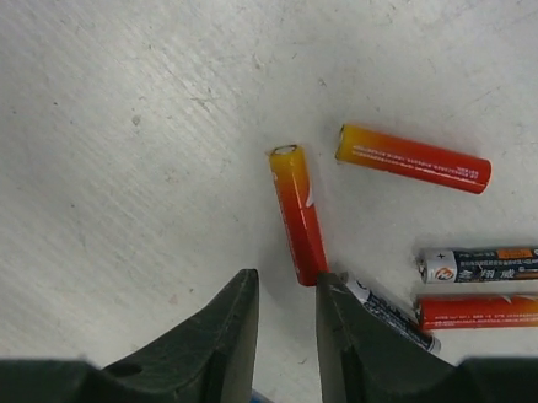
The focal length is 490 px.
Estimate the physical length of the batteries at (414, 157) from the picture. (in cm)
4 centimetres.
